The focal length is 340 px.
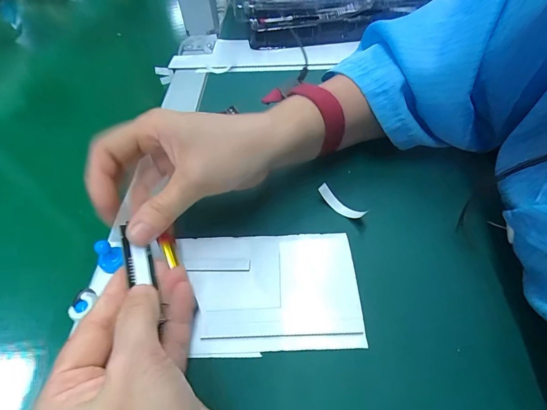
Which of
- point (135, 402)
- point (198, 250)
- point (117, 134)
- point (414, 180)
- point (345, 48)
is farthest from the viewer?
point (345, 48)

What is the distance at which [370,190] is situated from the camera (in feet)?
0.91

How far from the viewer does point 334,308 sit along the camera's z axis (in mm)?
216

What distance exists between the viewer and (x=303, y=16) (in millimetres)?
431

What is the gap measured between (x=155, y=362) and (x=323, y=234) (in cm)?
14.5

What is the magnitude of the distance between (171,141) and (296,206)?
0.354 feet

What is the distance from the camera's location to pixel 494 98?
0.23m

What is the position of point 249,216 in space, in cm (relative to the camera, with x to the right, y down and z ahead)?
(-1.9, 0.9, 26.9)

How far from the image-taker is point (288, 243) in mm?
249

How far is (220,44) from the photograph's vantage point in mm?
444

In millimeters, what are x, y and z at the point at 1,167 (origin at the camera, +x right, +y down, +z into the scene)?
(-544, -77, 690)

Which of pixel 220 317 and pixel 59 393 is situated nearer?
pixel 59 393

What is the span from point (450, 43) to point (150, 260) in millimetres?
248

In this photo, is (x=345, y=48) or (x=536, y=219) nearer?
(x=536, y=219)

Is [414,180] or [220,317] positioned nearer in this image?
[220,317]

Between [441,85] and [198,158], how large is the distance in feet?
0.58

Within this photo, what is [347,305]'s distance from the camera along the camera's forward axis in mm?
217

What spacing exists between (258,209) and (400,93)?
0.14m

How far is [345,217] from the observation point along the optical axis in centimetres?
25.8

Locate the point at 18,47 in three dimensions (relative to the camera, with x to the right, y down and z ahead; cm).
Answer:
(-58.0, -35.9, 77.3)

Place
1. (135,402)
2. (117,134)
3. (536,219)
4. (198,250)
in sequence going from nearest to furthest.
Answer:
(135,402) → (536,219) → (117,134) → (198,250)

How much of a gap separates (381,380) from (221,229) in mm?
143

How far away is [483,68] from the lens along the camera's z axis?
0.23 meters
